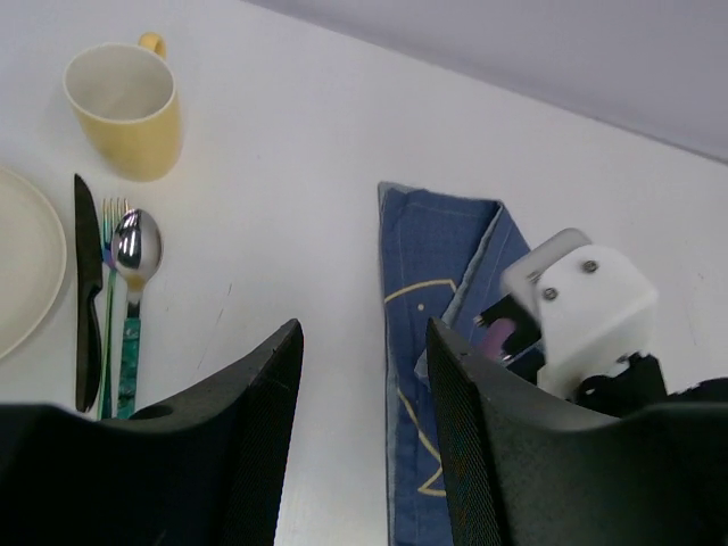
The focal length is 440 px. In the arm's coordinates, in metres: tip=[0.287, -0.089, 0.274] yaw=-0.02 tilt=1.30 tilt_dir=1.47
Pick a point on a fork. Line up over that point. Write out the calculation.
Fork: pixel (109, 307)
Spot straight below the gripper: (281, 408)
Error right in the image ≈ -0.152 m
Error up in the image ≈ 0.079 m
Image right, in the arm's axes = (cos(yaw), sin(yaw)) = (cos(-0.02), sin(-0.02)) = (1.000, -0.020)
Image up, in the arm's axes = (-sin(yaw), cos(yaw)) = (0.020, 1.000)
Move = error right × image right + error up × image up = -0.152 × (1.000, -0.020) + 0.079 × (0.020, 1.000) = (-0.150, 0.082) m
New position = tip + move = (0.287, -0.089) + (-0.150, 0.082) = (0.137, -0.007) m
Length of the move = √((-0.150)² + 0.082²) = 0.171 m
Already lined up (within 0.02 m)? 0.171 ≥ 0.02, so no
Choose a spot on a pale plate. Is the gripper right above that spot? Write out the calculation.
Pale plate: pixel (21, 273)
Spot straight below the gripper: (281, 408)
Error right in the image ≈ -0.223 m
Error up in the image ≈ 0.104 m
Image right, in the arm's axes = (cos(yaw), sin(yaw)) = (cos(-0.02), sin(-0.02)) = (1.000, -0.020)
Image up, in the arm's axes = (-sin(yaw), cos(yaw)) = (0.020, 1.000)
Move = error right × image right + error up × image up = -0.223 × (1.000, -0.020) + 0.104 × (0.020, 1.000) = (-0.221, 0.108) m
New position = tip + move = (0.287, -0.089) + (-0.221, 0.108) = (0.066, 0.019) m
Length of the move = √((-0.221)² + 0.108²) = 0.246 m
Lined up (within 0.02 m)? 0.246 ≥ 0.02, so no
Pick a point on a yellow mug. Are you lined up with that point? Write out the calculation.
Yellow mug: pixel (125, 108)
Spot straight below the gripper: (281, 408)
Error right in the image ≈ -0.161 m
Error up in the image ≈ 0.252 m
Image right, in the arm's axes = (cos(yaw), sin(yaw)) = (cos(-0.02), sin(-0.02)) = (1.000, -0.020)
Image up, in the arm's axes = (-sin(yaw), cos(yaw)) = (0.020, 1.000)
Move = error right × image right + error up × image up = -0.161 × (1.000, -0.020) + 0.252 × (0.020, 1.000) = (-0.156, 0.255) m
New position = tip + move = (0.287, -0.089) + (-0.156, 0.255) = (0.131, 0.166) m
Length of the move = √((-0.156)² + 0.255²) = 0.299 m
Lined up (within 0.02 m)? 0.299 ≥ 0.02, so no
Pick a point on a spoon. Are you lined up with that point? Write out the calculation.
Spoon: pixel (135, 253)
Spot straight below the gripper: (281, 408)
Error right in the image ≈ -0.133 m
Error up in the image ≈ 0.121 m
Image right, in the arm's axes = (cos(yaw), sin(yaw)) = (cos(-0.02), sin(-0.02)) = (1.000, -0.020)
Image up, in the arm's axes = (-sin(yaw), cos(yaw)) = (0.020, 1.000)
Move = error right × image right + error up × image up = -0.133 × (1.000, -0.020) + 0.121 × (0.020, 1.000) = (-0.131, 0.124) m
New position = tip + move = (0.287, -0.089) + (-0.131, 0.124) = (0.156, 0.035) m
Length of the move = √((-0.131)² + 0.124²) = 0.180 m
Lined up (within 0.02 m)? 0.180 ≥ 0.02, so no
